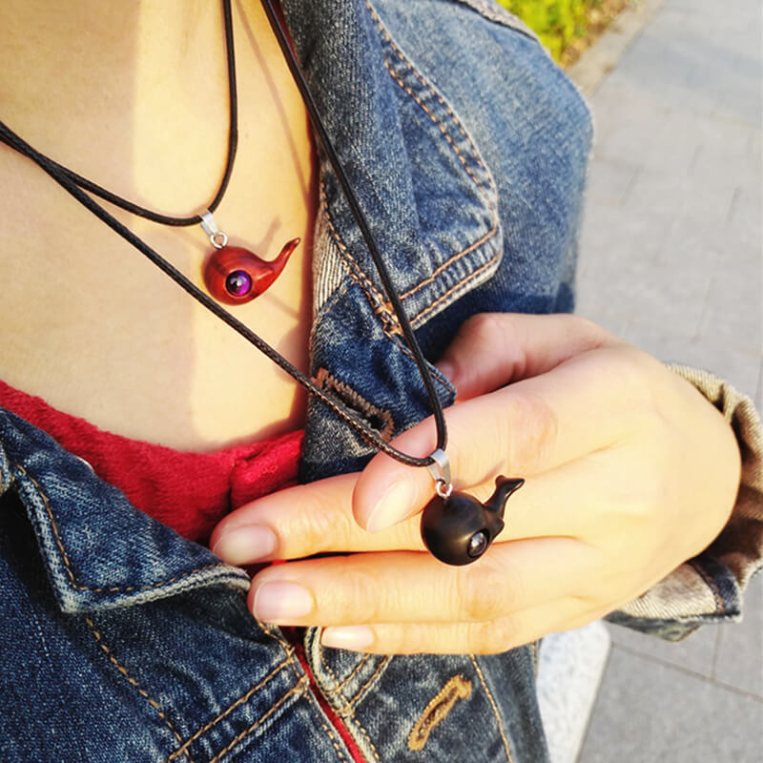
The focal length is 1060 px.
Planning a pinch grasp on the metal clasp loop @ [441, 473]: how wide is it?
0.4 cm
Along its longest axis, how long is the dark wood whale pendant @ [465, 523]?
2.5 cm
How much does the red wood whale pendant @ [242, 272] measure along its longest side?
2.4 cm
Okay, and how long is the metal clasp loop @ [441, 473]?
1.1 cm
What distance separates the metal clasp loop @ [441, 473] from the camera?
23.2 cm
